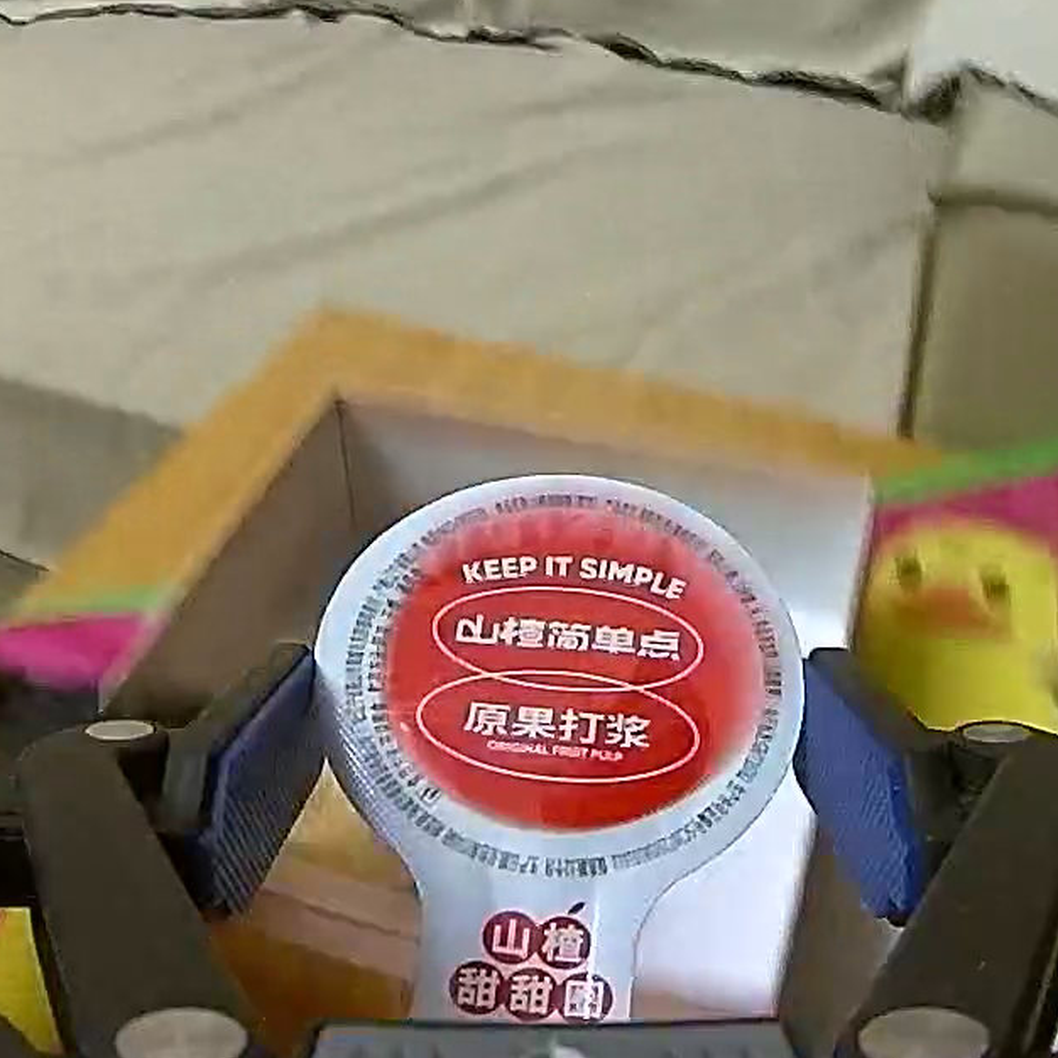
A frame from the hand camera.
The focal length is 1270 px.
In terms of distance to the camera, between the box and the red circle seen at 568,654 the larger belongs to the box.
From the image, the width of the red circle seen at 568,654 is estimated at four centimetres.
